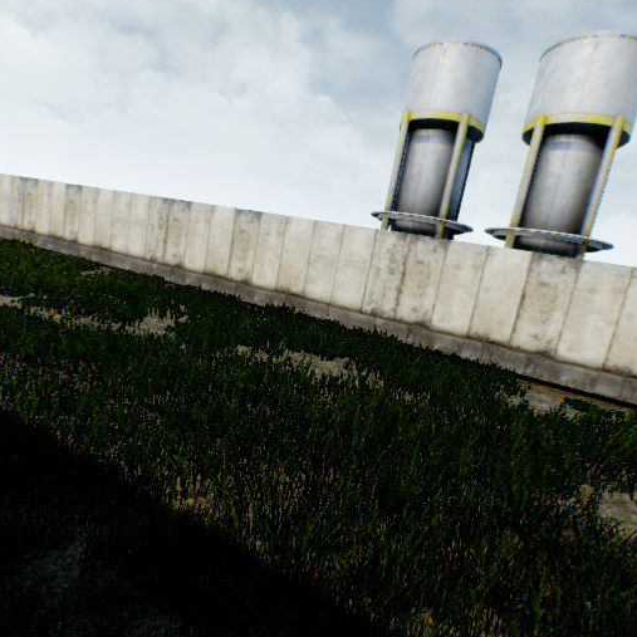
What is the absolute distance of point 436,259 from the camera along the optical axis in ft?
43.0

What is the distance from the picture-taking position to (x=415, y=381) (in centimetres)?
886

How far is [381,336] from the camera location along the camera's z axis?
44.9 feet

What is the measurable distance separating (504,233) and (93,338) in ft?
54.6

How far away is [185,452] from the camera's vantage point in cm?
421

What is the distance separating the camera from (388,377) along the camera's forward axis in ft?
30.3

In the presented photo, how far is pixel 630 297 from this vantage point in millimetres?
10937

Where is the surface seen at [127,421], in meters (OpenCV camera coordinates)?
(-2.49, 1.35, 5.24)

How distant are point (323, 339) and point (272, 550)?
804 cm

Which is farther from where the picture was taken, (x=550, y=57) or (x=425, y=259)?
(x=550, y=57)

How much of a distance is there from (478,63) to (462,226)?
22.8ft

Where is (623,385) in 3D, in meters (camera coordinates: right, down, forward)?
(8.46, 1.85, 11.09)

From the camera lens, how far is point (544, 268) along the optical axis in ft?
38.7

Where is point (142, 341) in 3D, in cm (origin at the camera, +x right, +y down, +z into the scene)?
(-351, 46, 804)

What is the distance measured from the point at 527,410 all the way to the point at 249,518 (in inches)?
280

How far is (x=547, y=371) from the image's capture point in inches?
468

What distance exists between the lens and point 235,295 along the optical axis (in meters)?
16.5

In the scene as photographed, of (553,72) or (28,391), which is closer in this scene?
(28,391)

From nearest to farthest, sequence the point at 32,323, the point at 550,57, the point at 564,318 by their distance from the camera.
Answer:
the point at 32,323
the point at 564,318
the point at 550,57

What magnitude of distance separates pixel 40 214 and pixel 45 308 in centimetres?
1536

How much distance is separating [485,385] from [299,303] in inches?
310

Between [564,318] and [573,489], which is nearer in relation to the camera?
[573,489]

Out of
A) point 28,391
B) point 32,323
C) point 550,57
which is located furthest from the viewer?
point 550,57
